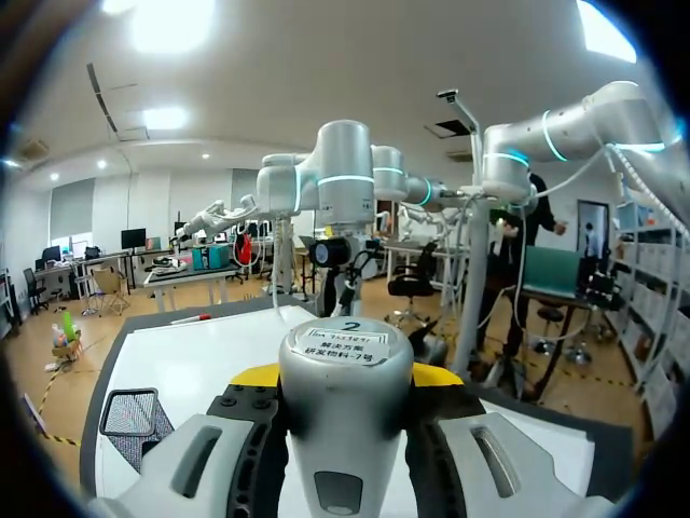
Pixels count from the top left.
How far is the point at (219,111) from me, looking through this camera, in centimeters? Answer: 212.4
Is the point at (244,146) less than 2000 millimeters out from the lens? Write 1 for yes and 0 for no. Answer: 0
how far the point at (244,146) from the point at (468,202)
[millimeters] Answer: 3983
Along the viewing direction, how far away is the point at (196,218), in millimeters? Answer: 1347
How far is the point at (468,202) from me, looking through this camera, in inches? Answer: 31.5
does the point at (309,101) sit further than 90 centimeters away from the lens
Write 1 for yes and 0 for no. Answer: 1
